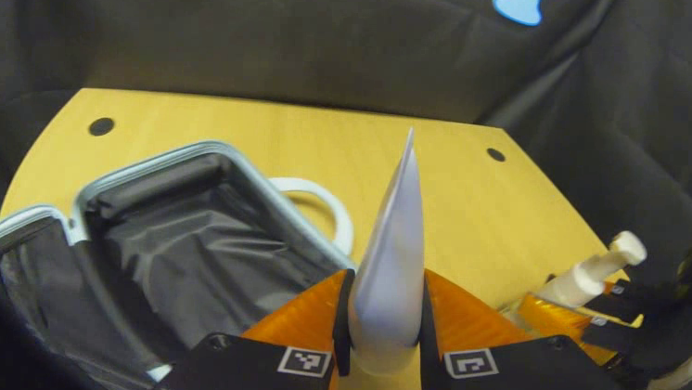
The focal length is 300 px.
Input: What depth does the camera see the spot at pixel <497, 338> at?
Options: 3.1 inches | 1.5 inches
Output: 3.1 inches
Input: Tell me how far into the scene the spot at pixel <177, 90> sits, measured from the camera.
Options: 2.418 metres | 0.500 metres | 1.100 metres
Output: 0.500 metres
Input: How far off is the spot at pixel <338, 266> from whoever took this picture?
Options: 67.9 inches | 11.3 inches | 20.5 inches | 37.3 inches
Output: 11.3 inches
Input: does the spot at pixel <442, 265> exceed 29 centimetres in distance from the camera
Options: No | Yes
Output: Yes
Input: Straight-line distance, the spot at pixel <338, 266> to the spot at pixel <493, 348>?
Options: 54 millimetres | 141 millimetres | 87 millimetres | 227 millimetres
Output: 227 millimetres
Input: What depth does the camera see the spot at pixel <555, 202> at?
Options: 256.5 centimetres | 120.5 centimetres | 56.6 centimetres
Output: 56.6 centimetres
